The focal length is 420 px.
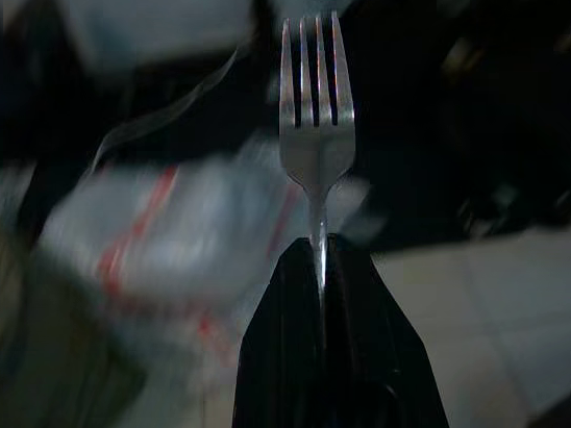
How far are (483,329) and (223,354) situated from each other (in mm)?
508

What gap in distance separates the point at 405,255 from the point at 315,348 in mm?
928

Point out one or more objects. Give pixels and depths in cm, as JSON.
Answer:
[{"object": "silver fork", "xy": [323, 107], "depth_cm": 12.9}]

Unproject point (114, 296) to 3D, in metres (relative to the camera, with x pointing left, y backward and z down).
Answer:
(0.324, -0.815, 0.154)

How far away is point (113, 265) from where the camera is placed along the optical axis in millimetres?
765

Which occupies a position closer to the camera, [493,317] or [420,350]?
[420,350]

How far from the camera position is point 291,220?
2.930ft

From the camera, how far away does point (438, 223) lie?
98.4cm

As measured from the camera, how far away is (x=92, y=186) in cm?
88.5

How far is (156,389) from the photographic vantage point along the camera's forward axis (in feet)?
2.895

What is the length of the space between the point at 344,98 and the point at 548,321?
93.6 cm

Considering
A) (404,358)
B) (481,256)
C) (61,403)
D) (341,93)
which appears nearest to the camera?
(404,358)

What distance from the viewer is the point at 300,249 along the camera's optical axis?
3.64 inches

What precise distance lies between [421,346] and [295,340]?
23 mm

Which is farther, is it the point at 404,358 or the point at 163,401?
the point at 163,401

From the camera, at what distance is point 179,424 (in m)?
0.844

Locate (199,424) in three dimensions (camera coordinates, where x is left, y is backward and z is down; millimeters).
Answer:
(164, -839, 399)

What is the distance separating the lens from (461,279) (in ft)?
3.024
